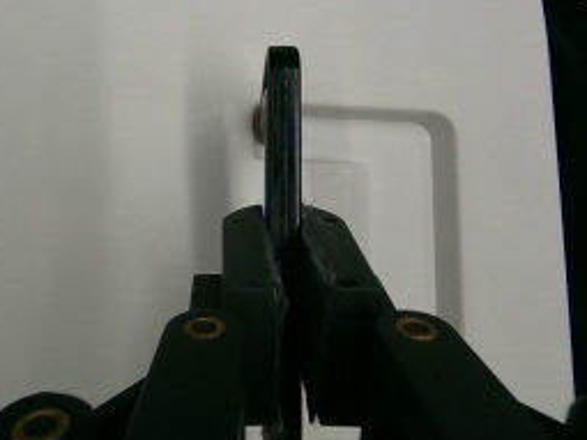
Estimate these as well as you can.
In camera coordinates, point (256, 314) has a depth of 7.9 cm.
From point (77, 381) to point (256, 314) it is 11.2 cm.
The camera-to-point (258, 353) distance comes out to 7.9 cm.
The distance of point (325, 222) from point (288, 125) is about 2.3 cm.
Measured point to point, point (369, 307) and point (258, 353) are 1.9 cm apart.
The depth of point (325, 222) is 11.0 cm.
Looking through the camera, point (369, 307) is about 8.1 cm away.
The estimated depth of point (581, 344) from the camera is 38.4 cm.
